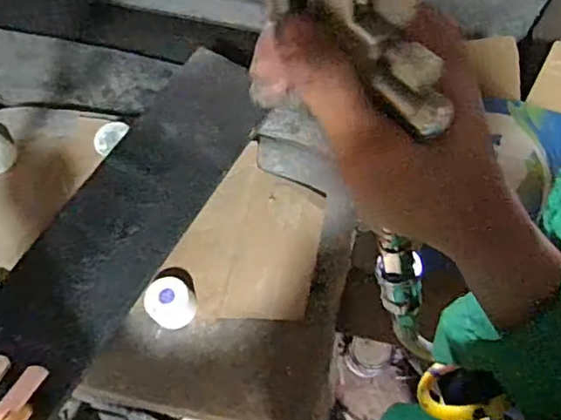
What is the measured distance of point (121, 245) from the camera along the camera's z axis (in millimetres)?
807

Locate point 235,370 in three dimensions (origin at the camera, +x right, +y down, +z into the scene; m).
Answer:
(-0.063, 0.240, 0.882)

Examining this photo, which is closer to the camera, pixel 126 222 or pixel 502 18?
pixel 126 222

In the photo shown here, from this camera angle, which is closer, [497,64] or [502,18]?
[497,64]

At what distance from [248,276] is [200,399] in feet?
0.636

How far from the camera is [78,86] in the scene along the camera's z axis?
47.68 inches

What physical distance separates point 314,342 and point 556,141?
570 mm

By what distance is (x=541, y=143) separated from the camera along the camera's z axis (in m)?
1.008

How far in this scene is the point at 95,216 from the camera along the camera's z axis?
0.795m

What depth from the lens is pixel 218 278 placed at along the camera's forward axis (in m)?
0.916

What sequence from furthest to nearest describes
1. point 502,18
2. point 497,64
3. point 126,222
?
point 502,18 → point 497,64 → point 126,222

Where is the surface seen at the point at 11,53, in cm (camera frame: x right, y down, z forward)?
(-52.9, -31.5, 121.5)

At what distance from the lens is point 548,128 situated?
3.317 ft

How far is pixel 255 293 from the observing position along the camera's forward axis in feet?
2.961

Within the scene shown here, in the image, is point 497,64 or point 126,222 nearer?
point 126,222

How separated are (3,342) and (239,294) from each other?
31.7 cm

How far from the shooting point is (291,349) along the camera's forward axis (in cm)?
90.1

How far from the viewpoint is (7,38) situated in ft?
3.951

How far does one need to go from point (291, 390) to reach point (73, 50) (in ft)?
2.662

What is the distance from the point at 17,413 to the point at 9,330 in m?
0.096

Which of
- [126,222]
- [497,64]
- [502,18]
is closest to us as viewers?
[126,222]

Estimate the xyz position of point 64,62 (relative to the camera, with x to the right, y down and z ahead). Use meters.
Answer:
(-0.429, -0.301, 1.218)

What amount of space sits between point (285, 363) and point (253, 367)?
0.163 feet
